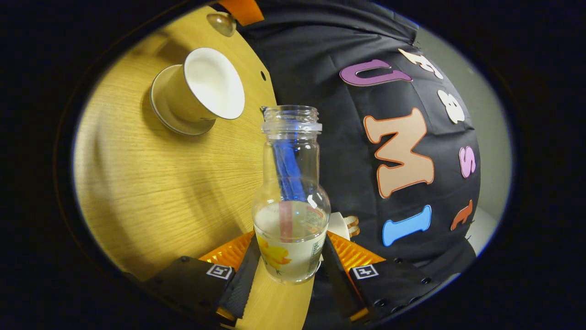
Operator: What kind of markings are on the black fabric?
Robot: Colourful letters
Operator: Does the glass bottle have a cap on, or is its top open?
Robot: Its top is open
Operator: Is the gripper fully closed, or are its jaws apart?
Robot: Jaws apart, around the bottle
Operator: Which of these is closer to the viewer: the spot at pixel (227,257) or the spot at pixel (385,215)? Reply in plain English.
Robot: The spot at pixel (227,257) is closest.
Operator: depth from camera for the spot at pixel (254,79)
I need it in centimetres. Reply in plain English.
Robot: Close to 40 centimetres.
